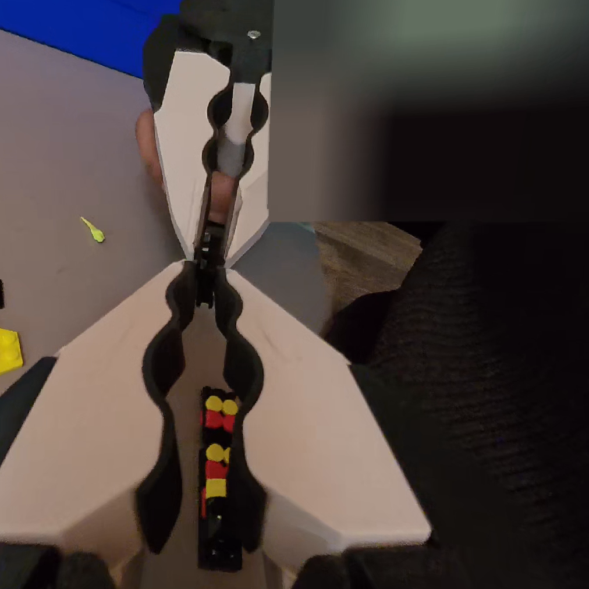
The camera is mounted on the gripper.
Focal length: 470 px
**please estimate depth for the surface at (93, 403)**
About 7.9 cm

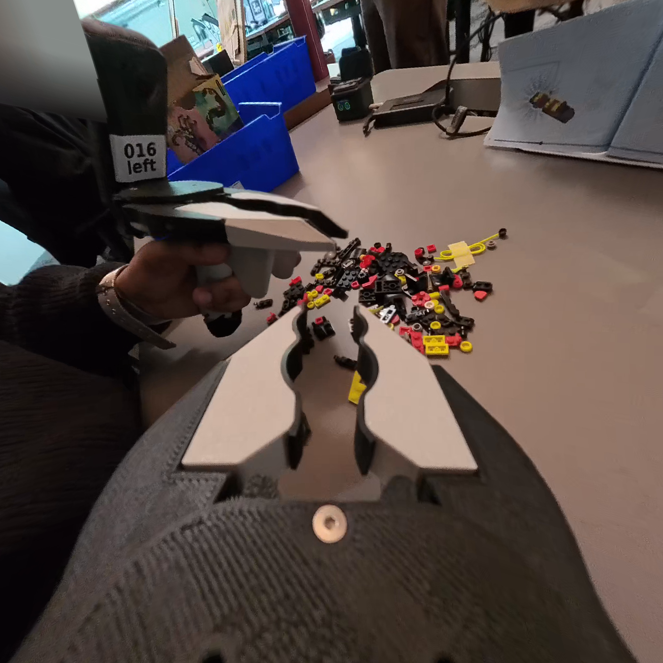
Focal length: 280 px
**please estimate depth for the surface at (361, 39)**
About 258.0 cm

